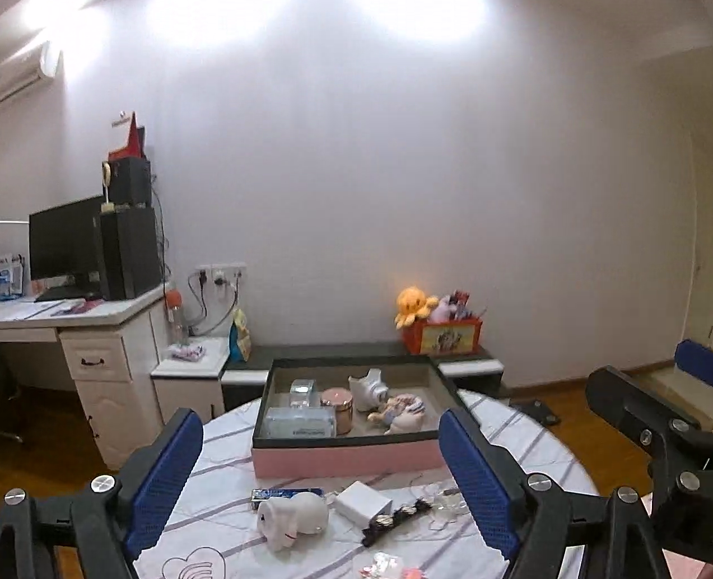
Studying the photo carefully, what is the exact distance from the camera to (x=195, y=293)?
57.03 inches

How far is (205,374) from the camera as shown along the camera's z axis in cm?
116.0

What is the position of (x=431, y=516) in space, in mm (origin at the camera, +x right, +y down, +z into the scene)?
(85, 231, 296)

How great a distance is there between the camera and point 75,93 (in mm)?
1159

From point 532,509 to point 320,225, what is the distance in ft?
4.821

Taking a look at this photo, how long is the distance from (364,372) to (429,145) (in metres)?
1.254

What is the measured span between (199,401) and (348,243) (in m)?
0.913

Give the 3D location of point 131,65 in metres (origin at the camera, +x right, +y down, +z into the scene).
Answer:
(-1.074, -1.179, 1.193)

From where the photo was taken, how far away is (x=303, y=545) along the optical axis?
10.06 inches

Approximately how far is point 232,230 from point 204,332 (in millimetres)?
493

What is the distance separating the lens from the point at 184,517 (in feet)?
0.871

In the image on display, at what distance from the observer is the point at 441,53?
1.393 meters

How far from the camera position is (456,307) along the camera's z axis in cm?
146.4

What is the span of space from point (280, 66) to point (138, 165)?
2.530 ft

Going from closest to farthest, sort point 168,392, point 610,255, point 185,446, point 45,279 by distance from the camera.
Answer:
point 185,446, point 168,392, point 45,279, point 610,255

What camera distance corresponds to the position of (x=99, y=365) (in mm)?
941

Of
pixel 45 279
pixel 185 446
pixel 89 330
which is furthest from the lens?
pixel 45 279

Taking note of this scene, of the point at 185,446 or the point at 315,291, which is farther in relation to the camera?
the point at 315,291

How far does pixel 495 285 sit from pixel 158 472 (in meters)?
1.752

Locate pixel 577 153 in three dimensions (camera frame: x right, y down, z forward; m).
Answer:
(1.288, -0.801, 1.577)

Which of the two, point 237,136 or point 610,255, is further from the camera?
point 610,255

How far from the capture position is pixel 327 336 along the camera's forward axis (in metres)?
1.584
